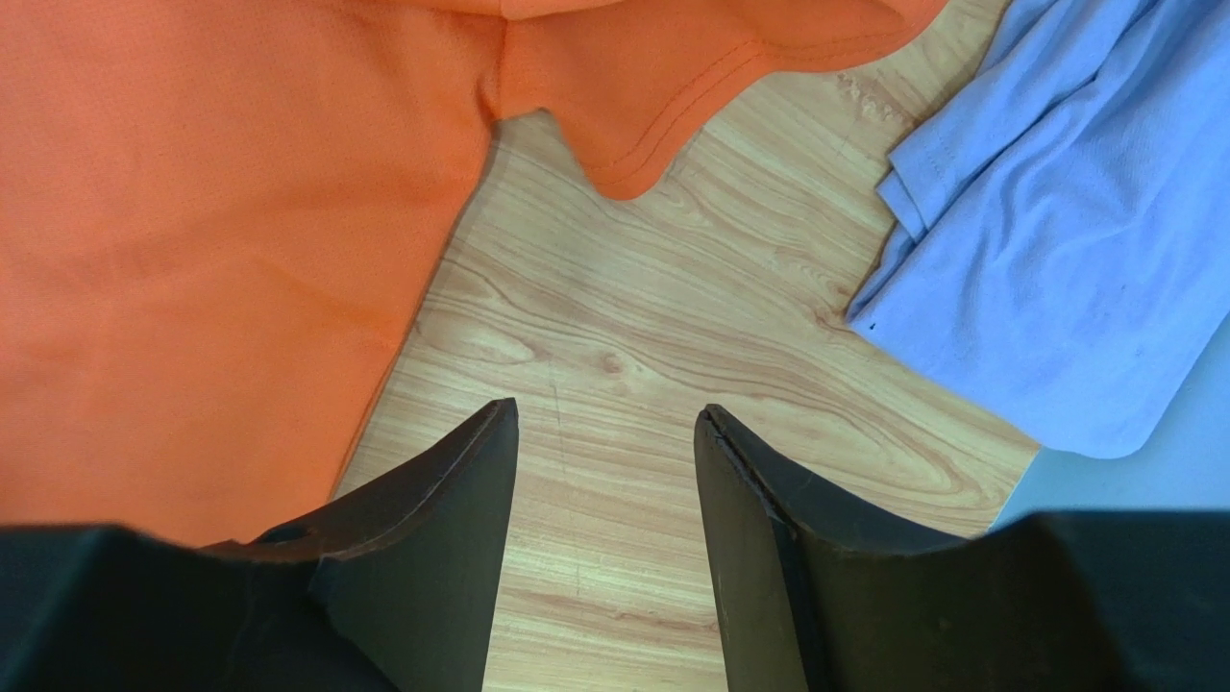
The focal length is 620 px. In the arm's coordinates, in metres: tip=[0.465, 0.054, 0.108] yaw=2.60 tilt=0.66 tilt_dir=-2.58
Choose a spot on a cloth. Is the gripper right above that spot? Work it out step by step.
Cloth: pixel (1044, 296)
Where the gripper would land: (528, 322)
Gap right in the picture ≈ 0.221 m
Gap up in the picture ≈ -0.001 m
Picture right, in the arm's axes = (cos(yaw), sin(yaw)) = (cos(2.60), sin(2.60)) = (-0.857, 0.516)
Picture up, in the arm's axes = (-sin(yaw), cos(yaw)) = (-0.516, -0.857)
Move = gap right × picture right + gap up × picture up = 0.221 × (-0.857, 0.516) + (-0.001) × (-0.516, -0.857) = (-0.189, 0.115) m
Target = tip + move = (0.465, 0.054) + (-0.189, 0.115) = (0.276, 0.169) m
Length of the move = √((-0.189)² + 0.115²) = 0.221 m
Lined up (within 0.02 m)? 0.221 ≥ 0.02, so no
